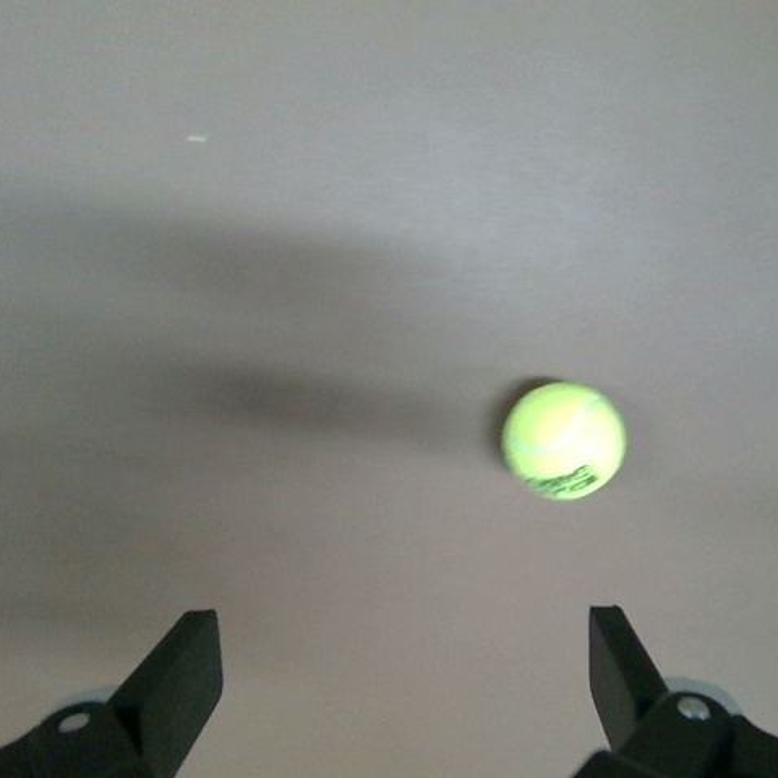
Would a ruler show the tennis ball at [563, 438] as wider than 3.4 centimeters? Answer: yes
